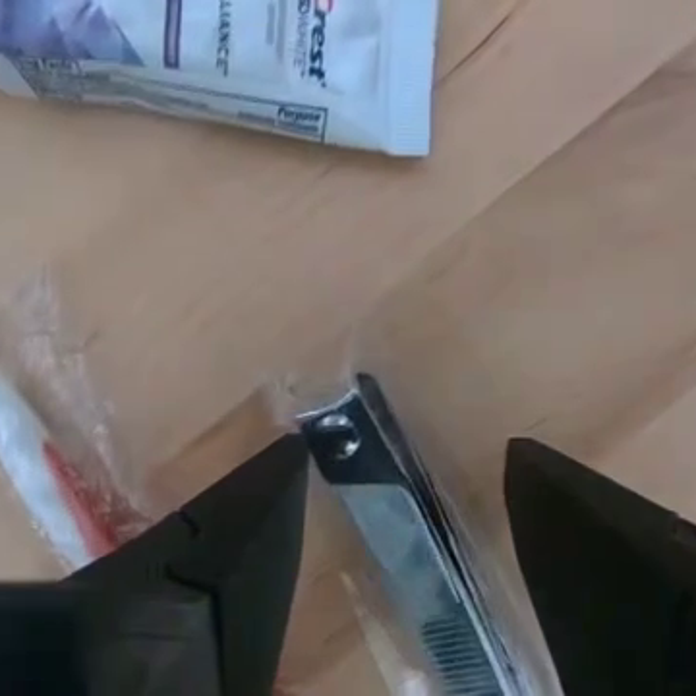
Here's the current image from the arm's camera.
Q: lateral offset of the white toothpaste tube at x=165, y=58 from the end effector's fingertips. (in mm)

left by 45 mm

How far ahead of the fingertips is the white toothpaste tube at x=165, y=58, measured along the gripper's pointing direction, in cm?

2.7 cm

